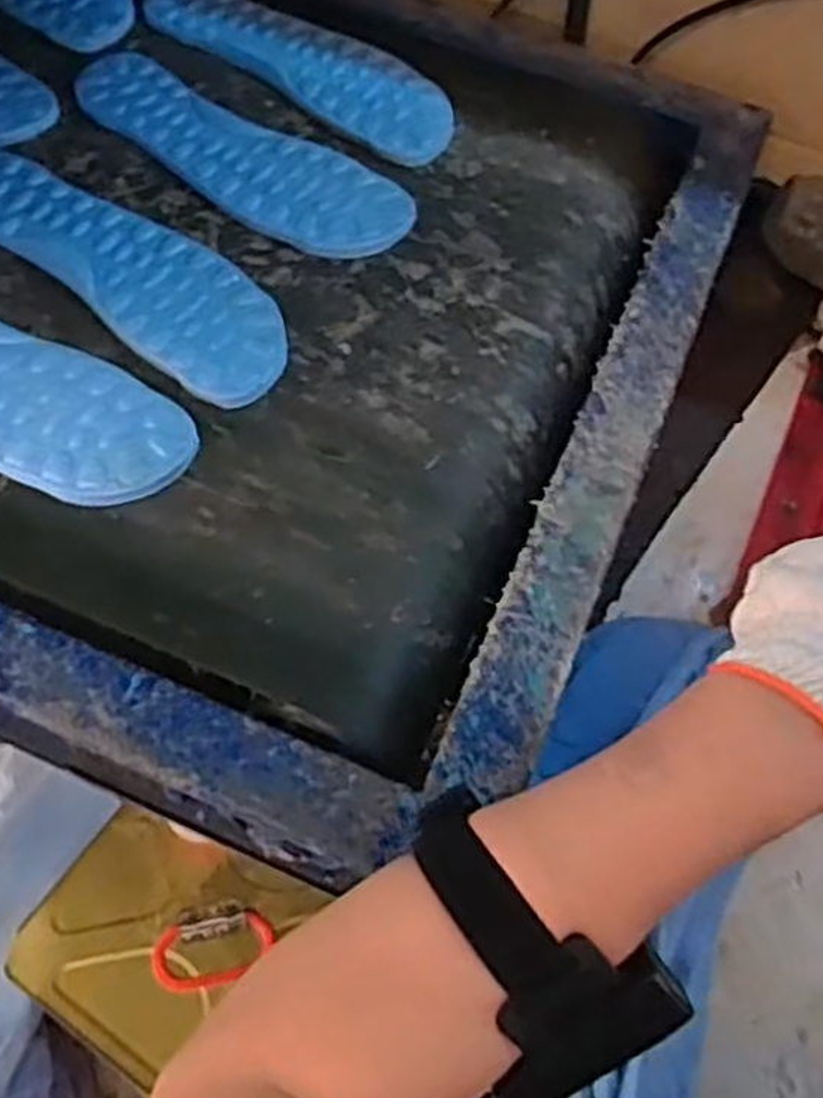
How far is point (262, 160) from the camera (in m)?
0.659
